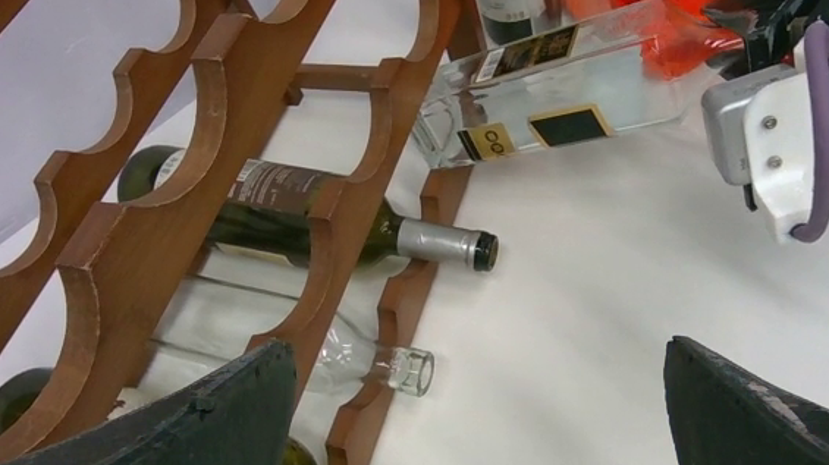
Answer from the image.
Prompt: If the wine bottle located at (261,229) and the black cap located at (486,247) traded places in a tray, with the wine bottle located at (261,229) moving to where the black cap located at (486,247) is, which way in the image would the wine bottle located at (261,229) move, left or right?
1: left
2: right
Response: 2

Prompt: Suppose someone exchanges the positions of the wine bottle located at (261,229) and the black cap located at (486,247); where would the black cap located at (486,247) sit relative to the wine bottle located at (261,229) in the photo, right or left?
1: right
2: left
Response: 2

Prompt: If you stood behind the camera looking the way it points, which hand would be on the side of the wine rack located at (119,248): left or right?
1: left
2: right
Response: 1

